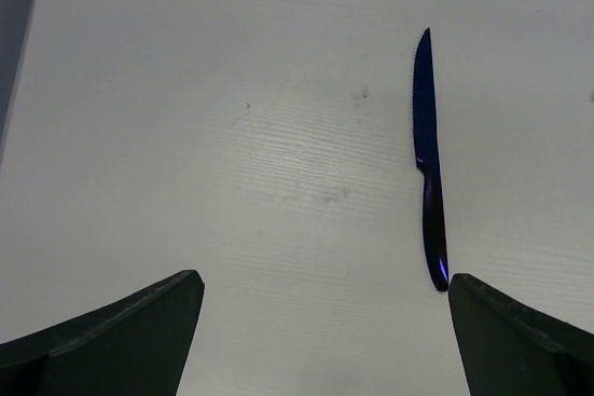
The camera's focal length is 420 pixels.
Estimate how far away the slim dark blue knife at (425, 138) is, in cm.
34.1
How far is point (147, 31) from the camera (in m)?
0.349
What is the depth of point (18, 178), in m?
0.339
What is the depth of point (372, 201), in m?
0.336
